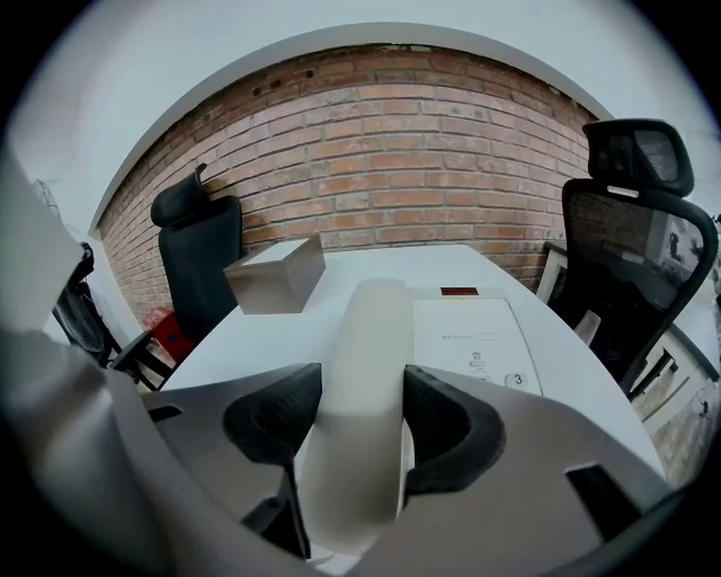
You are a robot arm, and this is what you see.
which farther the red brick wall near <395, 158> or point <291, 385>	The red brick wall near <395, 158>.
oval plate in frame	No.
